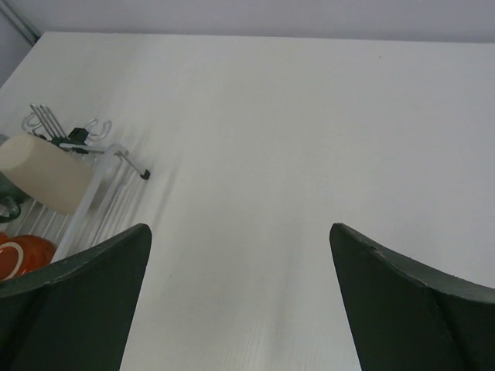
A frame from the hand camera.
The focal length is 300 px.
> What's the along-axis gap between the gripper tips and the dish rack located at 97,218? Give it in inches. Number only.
7.4
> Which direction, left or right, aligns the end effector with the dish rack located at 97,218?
left
